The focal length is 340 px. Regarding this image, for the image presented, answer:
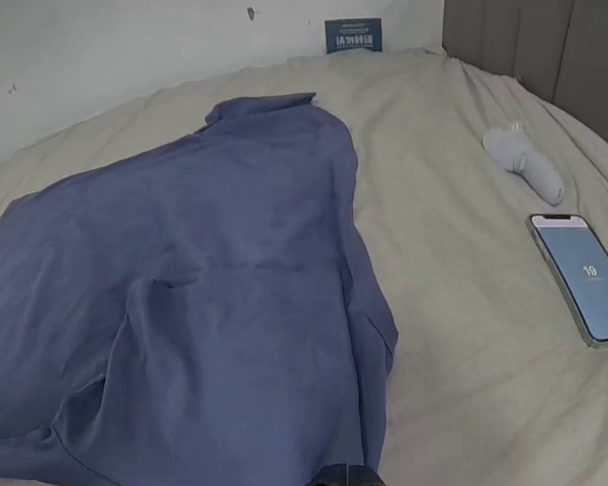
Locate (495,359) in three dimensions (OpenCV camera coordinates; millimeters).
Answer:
(121, 70, 181)

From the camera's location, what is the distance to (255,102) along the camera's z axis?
1.598 feet

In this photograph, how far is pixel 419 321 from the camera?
0.213 metres

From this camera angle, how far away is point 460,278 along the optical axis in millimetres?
235

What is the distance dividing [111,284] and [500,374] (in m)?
0.333

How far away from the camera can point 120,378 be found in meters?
0.194

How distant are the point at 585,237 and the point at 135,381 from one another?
0.390 meters

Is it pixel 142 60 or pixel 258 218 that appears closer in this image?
pixel 258 218

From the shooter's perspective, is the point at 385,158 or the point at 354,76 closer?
the point at 385,158

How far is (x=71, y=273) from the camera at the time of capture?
0.321 m

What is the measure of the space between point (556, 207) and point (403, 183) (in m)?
0.162

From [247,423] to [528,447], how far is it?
16.3 centimetres

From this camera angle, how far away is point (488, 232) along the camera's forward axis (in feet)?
0.877

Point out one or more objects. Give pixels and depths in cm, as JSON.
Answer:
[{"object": "phone", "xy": [587, 286], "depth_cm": 20.5}, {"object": "shirt", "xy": [145, 297], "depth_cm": 22.9}]

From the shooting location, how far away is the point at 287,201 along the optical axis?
33.6cm

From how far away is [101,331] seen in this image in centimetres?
25.1

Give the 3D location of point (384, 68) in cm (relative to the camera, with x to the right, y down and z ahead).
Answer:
(16.2, -39.4, 68.5)
